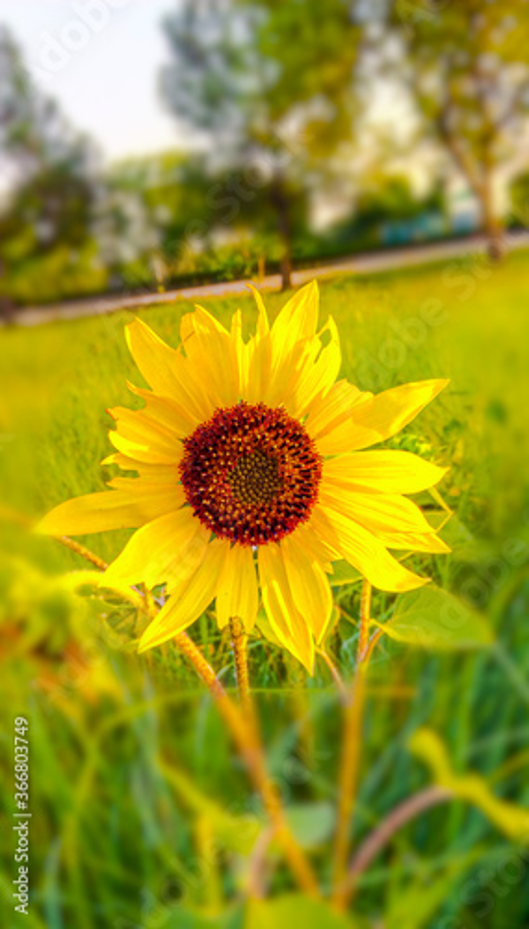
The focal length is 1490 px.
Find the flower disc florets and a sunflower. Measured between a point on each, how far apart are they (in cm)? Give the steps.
Flower disc florets: at (251, 474), depth ≈ 41.5 cm
Sunflower: at (258, 476), depth ≈ 41.4 cm
Offset in the image plane ≈ 0.2 cm
Depth offset = 41.5 − 41.4 = 0.1 cm
Straight-line distance = √(offset in the image plane² + depth offset²) = √(0.2² + 0.1²) = 0.2 cm
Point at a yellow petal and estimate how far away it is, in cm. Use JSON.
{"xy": [112, 510], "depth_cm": 41.0}
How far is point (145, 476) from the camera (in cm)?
41.1
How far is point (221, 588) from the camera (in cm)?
41.1
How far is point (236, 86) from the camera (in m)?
0.492
